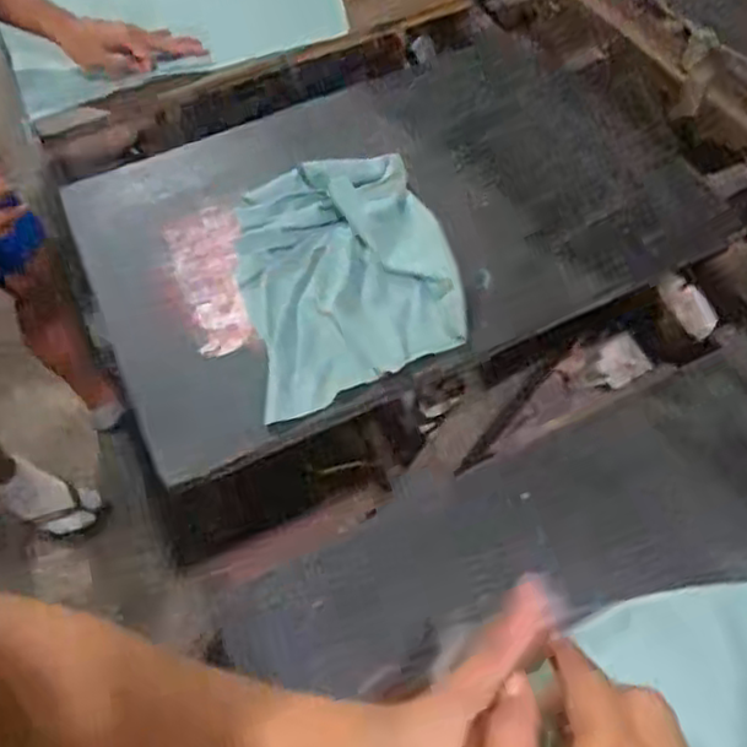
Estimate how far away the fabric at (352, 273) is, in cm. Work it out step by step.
Edges: (309, 160), (366, 385)
Physical size ≈ 21.9 cm
Size in the image = sqrt((366 - 309)^2 + (385 - 160)^2) = 232 px
Focal length ≈ 810 px
Depth = focal length * physical size / size in the image = 810 * 21.9 / 232 = 76.5 cm
